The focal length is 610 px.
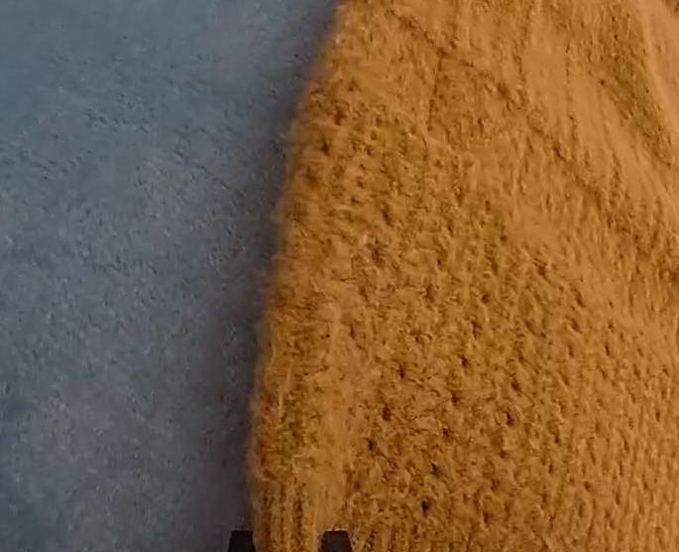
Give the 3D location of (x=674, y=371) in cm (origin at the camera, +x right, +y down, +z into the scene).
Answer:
(12.4, 3.0, 19.7)

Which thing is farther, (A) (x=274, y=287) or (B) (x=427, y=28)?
(B) (x=427, y=28)

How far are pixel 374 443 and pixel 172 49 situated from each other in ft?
0.38

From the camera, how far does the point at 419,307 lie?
14.6 cm

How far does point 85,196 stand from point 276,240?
0.05 m

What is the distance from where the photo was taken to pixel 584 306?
0.577 feet

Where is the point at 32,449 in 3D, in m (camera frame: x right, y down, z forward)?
(-0.062, 0.033, 0.107)

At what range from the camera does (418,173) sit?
157 mm

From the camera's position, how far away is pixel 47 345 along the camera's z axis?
0.378 ft

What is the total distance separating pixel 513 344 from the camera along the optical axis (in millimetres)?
157

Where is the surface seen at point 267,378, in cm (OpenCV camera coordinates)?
(-1.5, 2.1, 12.3)

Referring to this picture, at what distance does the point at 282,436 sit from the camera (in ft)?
0.39

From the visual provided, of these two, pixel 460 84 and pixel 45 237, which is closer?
pixel 45 237

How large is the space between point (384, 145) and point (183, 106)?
0.05 m

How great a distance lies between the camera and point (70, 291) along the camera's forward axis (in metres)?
0.12

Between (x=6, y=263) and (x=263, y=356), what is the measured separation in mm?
59

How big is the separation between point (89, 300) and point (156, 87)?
2.34 inches

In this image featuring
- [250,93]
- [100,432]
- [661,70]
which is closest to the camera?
[100,432]

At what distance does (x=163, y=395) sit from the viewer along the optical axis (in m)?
0.12

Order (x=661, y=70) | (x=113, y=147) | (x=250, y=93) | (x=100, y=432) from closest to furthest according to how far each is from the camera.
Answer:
(x=100, y=432)
(x=113, y=147)
(x=250, y=93)
(x=661, y=70)

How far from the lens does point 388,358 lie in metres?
0.14

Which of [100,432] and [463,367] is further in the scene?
[463,367]
